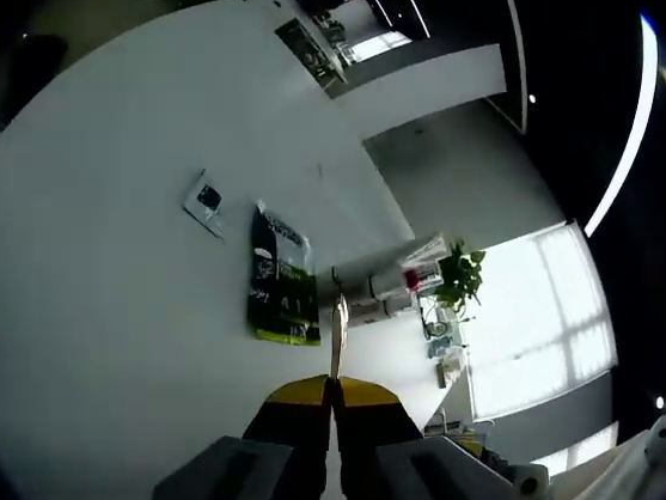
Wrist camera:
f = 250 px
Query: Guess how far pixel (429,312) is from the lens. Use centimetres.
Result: 120.5
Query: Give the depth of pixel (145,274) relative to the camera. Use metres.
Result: 0.145
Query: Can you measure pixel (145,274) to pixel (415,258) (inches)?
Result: 11.1
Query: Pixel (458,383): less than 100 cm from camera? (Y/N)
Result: N
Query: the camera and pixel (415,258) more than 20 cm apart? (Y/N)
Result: Y
